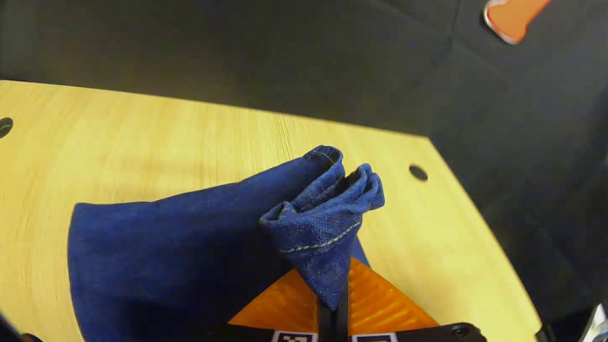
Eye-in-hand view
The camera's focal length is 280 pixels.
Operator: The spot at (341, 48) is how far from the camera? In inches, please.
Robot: 16.2 in
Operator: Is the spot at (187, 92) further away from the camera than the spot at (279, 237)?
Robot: Yes
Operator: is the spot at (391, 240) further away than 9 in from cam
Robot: Yes
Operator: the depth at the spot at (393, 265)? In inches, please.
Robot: 15.3 in
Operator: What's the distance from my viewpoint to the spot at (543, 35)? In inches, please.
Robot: 15.7 in
